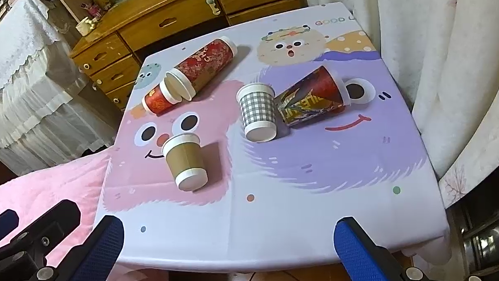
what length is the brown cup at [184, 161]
104 mm
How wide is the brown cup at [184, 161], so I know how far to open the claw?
65 mm
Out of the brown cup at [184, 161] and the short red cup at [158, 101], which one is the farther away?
The short red cup
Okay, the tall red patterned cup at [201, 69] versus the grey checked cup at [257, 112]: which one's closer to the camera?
The grey checked cup
